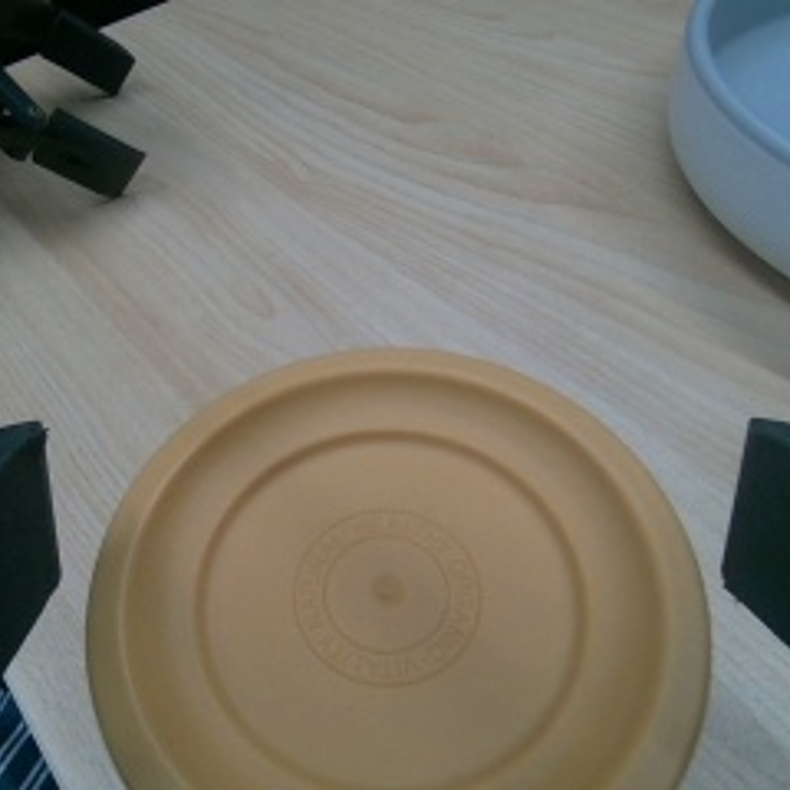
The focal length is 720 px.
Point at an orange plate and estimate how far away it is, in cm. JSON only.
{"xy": [399, 610], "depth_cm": 9.5}
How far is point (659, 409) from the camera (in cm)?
21.0
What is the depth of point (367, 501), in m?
0.106
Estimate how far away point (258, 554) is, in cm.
10.2
